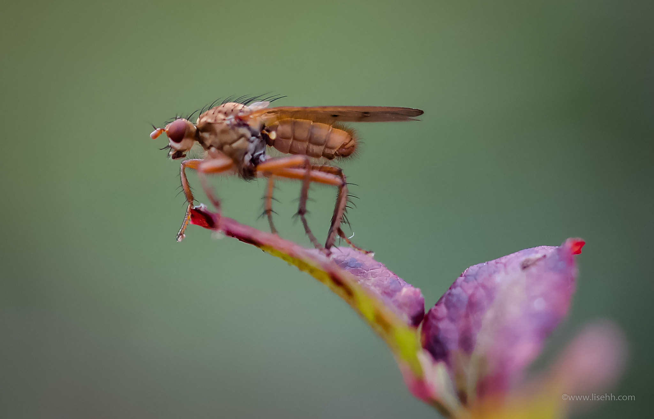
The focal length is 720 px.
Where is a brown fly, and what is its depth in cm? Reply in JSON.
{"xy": [279, 132], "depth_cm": 3.0}
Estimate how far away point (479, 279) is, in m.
0.019
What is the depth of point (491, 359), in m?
0.018
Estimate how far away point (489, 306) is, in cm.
1.9
